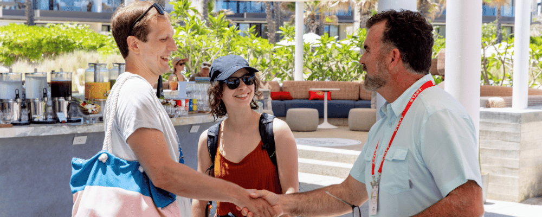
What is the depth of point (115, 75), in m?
4.148
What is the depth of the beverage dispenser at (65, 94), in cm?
374.8
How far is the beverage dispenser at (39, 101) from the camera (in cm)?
370.1
